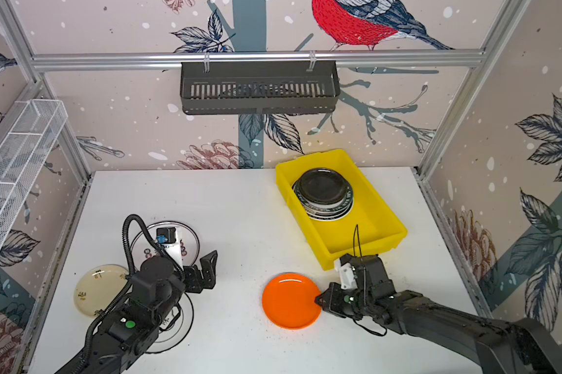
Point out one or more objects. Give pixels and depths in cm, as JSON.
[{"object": "horizontal aluminium bar", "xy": [477, 60], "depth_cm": 96.1}, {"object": "black hanging basket", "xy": [209, 87], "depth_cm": 97.2}]
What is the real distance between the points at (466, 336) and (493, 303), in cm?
57.7
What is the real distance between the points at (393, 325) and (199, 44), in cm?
82.9
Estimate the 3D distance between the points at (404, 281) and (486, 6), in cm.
72.5
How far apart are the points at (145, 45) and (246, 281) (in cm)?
69.4
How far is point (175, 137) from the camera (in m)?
1.193
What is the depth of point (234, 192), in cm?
127.4
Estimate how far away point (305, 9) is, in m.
0.904
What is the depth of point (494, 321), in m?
0.506
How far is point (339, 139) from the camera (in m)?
1.210
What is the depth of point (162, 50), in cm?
98.3
